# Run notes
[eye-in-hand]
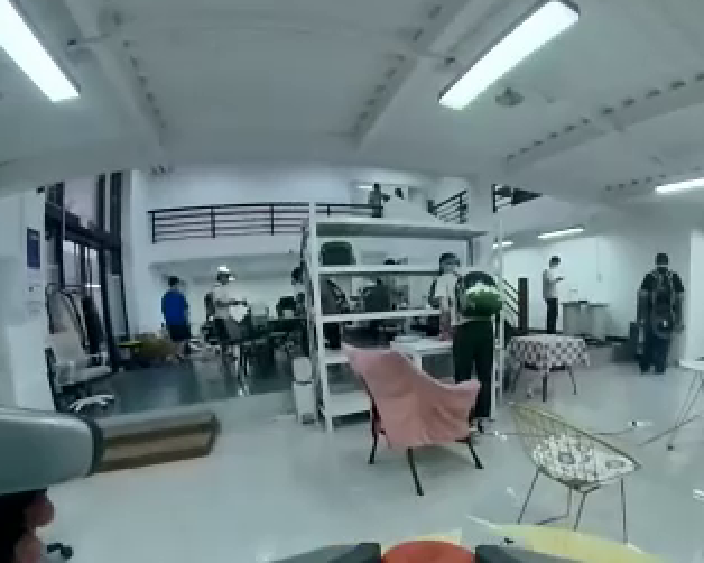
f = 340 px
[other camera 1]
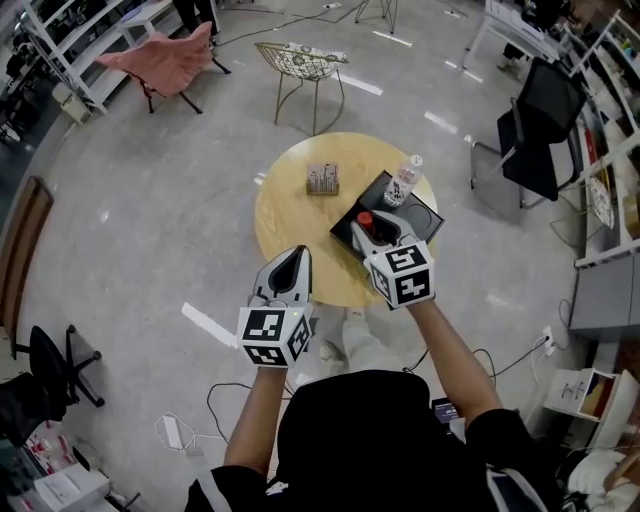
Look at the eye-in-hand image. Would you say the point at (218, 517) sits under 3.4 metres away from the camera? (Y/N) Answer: Y
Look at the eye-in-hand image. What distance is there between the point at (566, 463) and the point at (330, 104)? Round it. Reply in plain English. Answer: Looks like 3.4 metres.
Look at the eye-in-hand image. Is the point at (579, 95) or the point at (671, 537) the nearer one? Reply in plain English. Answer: The point at (671, 537) is closer to the camera.
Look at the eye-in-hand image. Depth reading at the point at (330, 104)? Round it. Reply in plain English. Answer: 3.2 metres or so.
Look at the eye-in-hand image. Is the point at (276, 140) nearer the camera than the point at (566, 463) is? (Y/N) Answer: N
